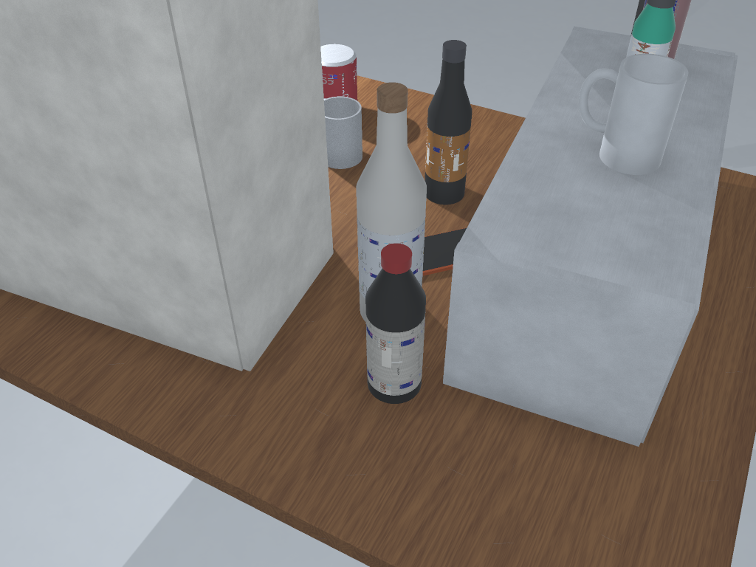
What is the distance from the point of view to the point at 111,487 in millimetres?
1766

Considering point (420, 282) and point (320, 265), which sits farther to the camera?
point (320, 265)

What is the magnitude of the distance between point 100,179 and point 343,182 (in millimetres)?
453

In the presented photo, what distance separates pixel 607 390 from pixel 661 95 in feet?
0.969

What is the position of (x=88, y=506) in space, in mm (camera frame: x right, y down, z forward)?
(-679, 525, 1730)

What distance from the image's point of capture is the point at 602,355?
70.7cm

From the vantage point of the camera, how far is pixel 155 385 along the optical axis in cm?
83.3

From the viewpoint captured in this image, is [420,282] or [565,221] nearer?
[565,221]

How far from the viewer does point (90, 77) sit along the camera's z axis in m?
0.636

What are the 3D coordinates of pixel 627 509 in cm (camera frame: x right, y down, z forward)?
(24.3, 22.0, 71.8)

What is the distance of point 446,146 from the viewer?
3.301ft

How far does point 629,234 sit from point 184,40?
44.1 cm

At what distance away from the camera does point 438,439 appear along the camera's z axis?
2.551 ft

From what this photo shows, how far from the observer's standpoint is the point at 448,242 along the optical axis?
3.278 feet

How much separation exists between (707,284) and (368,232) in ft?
1.521

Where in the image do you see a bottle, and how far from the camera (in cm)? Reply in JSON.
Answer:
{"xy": [449, 130], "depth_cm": 98.8}

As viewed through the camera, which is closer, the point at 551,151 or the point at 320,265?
the point at 551,151

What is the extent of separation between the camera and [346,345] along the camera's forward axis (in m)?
0.875
